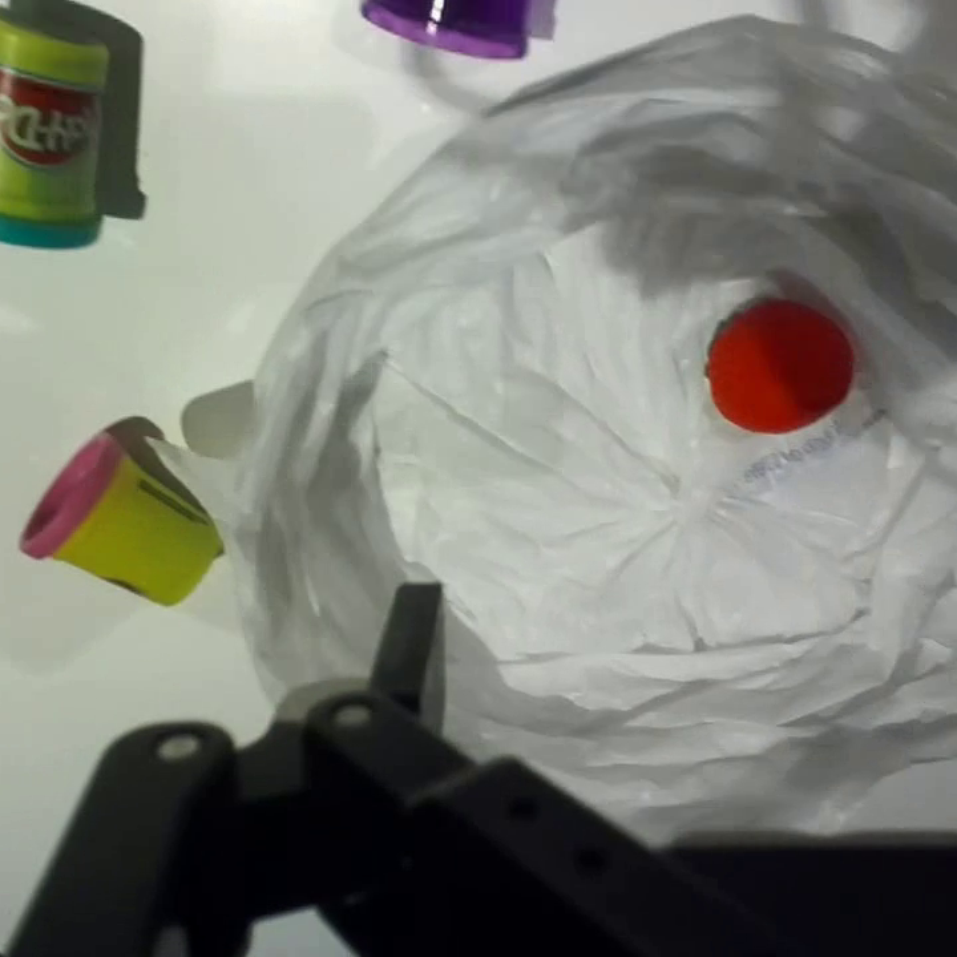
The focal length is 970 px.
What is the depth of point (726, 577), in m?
0.388
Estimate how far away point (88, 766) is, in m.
0.479
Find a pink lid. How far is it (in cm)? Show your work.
Location: (80, 483)
Opposite edges: (30, 555), (114, 439)
Apparent size = √((114 − 30)² + (555 − 439)²) = 143 px
True size ≈ 4.8 cm
Depth = focal length × true size / apparent size = 970 × 4.8 / 143 = 32.6 cm
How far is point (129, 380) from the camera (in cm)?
35.3
